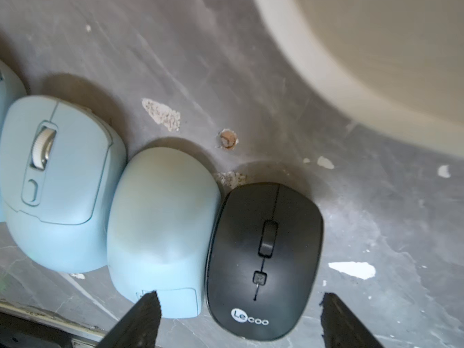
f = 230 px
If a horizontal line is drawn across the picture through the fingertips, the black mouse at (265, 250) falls above it.
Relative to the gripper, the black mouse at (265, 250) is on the right.
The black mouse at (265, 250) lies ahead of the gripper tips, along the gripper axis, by 2.1 cm.
